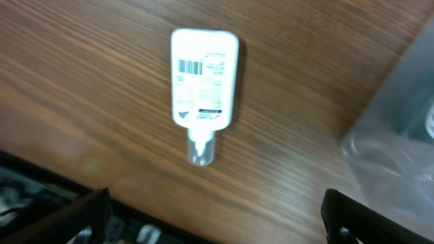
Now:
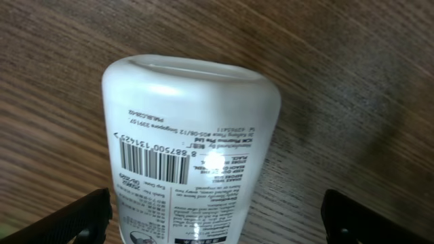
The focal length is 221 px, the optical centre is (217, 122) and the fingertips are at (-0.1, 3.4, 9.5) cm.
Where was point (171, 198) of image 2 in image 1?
[196, 83]
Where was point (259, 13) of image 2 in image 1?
[230, 9]
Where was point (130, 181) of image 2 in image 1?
[179, 78]
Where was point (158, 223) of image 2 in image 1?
[191, 99]
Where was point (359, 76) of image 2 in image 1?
[276, 32]
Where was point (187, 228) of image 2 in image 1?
[204, 101]
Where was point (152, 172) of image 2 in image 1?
[188, 70]
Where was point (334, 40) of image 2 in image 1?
[262, 17]
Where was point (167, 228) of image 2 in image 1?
[195, 102]
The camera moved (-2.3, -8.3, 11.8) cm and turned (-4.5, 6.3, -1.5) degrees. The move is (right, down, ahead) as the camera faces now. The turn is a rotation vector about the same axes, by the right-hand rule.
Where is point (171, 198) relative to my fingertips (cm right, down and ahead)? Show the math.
Same point in image 1: (196, 83)
Lens distortion: small
Corrected for the turn = (196, 83) rotated by (4.5, -6.3, 1.5) degrees = (172, 63)
Shift in y = 63 − 198 = -135 px
Pixels from centre = 63 − 122 = -59 px
Depth = (focal length × move down − pixels from centre × move ahead) ÷ shift = (221 × (-8.3) − (-59) × 11.8) ÷ (-135) = (-1834.3 − (-696.2)) ÷ (-135) = -1138.1 ÷ (-135) = 8.4 cm
Right of the camera = (x − centre x) × depth ÷ focal length = (171 − 217) × 8.4 ÷ 221 = -1.7 cm
Down from the camera = (y − centre y) × depth ÷ focal length = (198 − 122) × 8.4 ÷ 221 = 2.9 cm
Offset = (right, down, depth) − fingertips = (-1.7, 2.9, 8.4) − (-0.1, 3.4, 9.5) = (-1.6, -0.5, -1.1) cm
Is that point where the fingertips would close? yes
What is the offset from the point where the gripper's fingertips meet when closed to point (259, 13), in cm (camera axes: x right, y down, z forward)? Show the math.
Same point in image 1: (230, 9)
Lens distortion: small
Corrected for the turn = (230, 9) rotated by (4.5, -6.3, 1.5) degrees = (209, -14)
Shift in x = 209 − 259 = -50 px
Pixels from centre = 209 − 217 = -8 px
Depth = (focal length × move right − pixels from centre × move ahead) ÷ shift = (221 × (-2.3) − (-8) × 11.8) ÷ (-50) = (-508.3 − (-94.4)) ÷ (-50) = -413.9 ÷ (-50) = 8.3 cm
Right of the camera = (x − centre x) × depth ÷ focal length = (259 − 217) × 8.3 ÷ 221 = 1.6 cm
Down from the camera = (y − centre y) × depth ÷ focal length = (13 − 122) × 8.3 ÷ 221 = -4.1 cm
Offset = (right, down, depth) − fingertips = (1.6, -4.1, 8.3) − (-0.1, 3.4, 9.5) = (1.7, -7.5, -1.2) cm
Is that point where the fingertips would close? no
